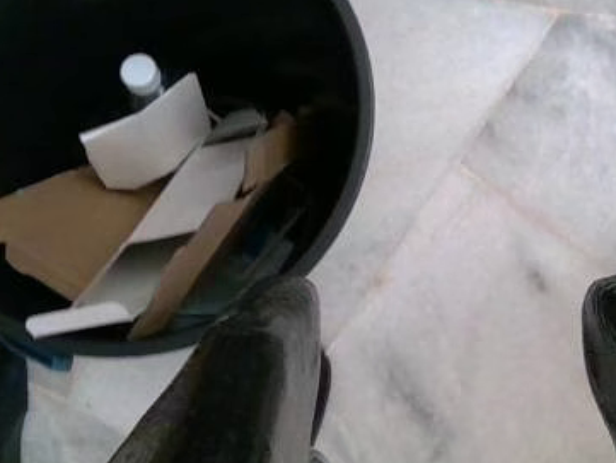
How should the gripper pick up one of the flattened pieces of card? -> Pinch it gently by a free edge and lift it slowly so it doesn't bend or drag other pieces along.
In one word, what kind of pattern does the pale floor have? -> Marbled
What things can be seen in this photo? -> Black bin, cardboard pieces, capped bottle, gripper fingers, stone-look floor
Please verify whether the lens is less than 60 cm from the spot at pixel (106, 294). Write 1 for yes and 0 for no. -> 1
